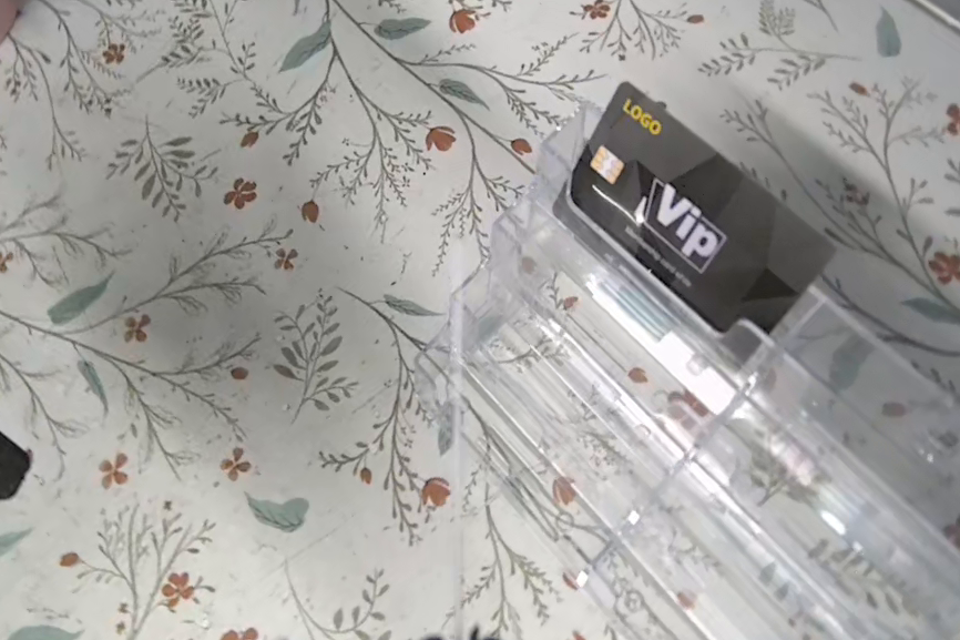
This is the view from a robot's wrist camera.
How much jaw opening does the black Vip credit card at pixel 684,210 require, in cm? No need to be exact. approx. 5 centimetres
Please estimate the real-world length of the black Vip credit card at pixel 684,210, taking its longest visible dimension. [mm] approx. 84 millimetres
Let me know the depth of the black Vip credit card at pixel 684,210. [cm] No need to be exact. approx. 25 centimetres
